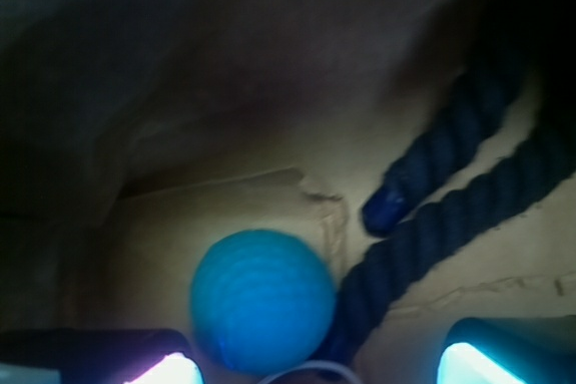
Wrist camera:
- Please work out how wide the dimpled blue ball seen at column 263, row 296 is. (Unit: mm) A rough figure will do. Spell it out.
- thirty-seven millimetres
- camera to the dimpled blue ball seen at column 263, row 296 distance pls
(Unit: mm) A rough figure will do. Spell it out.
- seventy-nine millimetres
